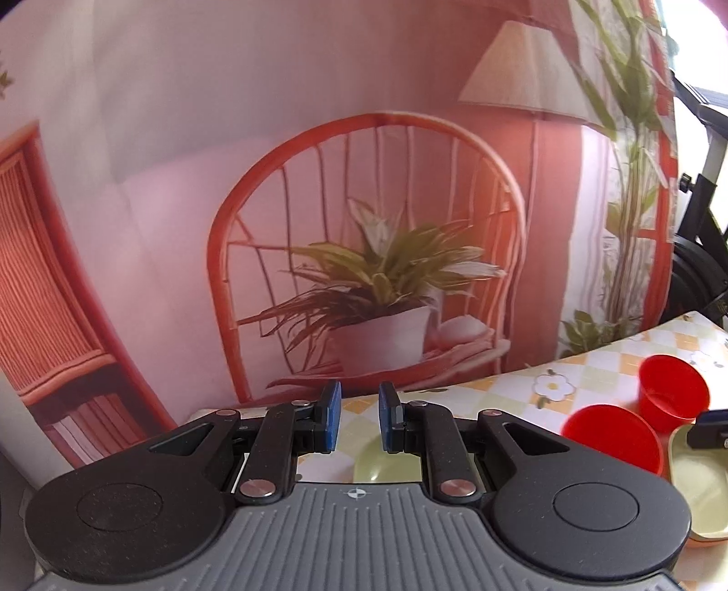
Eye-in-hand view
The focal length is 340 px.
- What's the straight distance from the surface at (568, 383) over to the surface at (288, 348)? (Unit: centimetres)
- distance from the surface at (568, 383) to the surface at (288, 348) is roughly 38.1cm
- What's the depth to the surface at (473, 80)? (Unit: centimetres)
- From the viewpoint of this photo, the surface at (473, 80) is 30.7cm away.
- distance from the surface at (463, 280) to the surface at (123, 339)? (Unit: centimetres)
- The distance of the surface at (463, 280) from the surface at (123, 339) is about 45.6cm.
